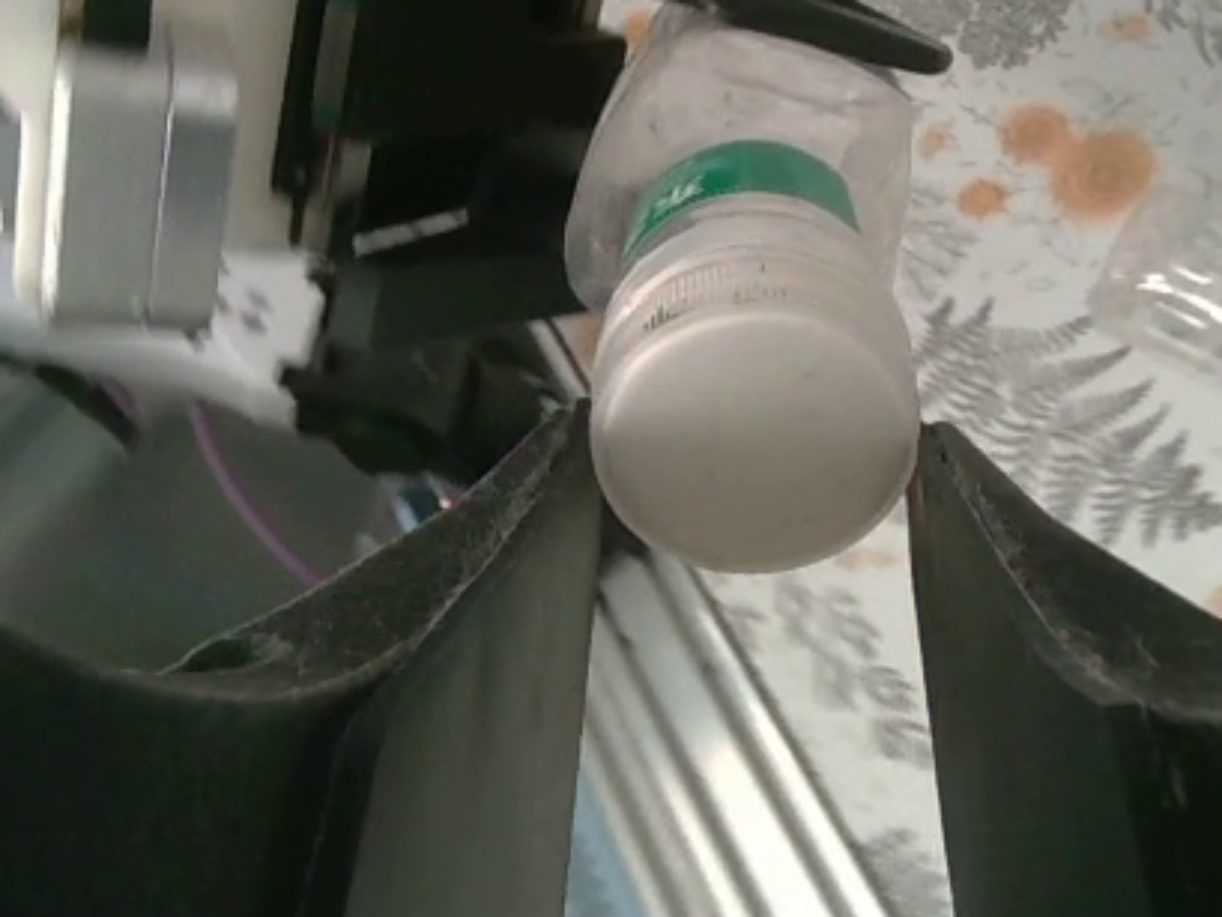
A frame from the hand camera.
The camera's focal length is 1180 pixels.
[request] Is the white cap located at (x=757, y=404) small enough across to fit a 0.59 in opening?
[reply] No
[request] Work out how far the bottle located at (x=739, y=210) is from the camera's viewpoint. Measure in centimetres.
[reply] 15.4
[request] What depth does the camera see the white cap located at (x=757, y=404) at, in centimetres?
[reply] 13.4
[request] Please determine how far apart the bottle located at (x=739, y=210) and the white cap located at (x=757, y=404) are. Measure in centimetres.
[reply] 3.1
